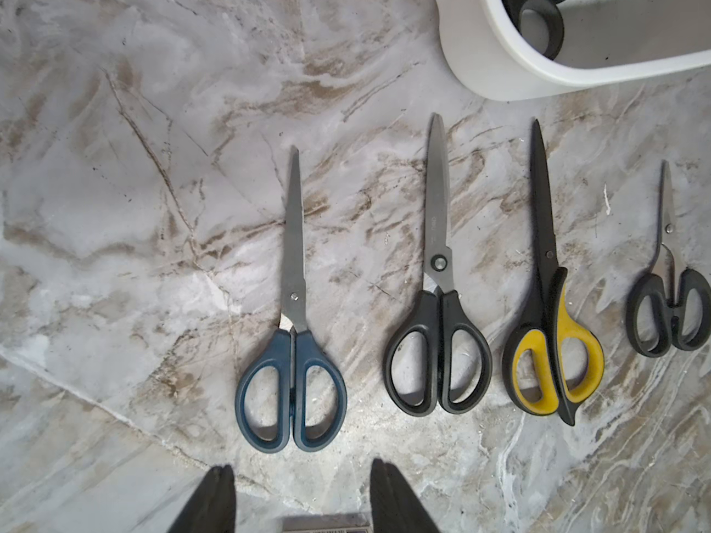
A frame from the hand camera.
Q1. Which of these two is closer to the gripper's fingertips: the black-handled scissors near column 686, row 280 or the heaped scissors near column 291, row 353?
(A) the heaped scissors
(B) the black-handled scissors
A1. (A)

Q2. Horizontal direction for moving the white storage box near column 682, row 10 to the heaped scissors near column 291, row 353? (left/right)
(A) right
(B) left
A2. (B)

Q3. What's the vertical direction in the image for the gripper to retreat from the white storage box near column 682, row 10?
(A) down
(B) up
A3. (A)

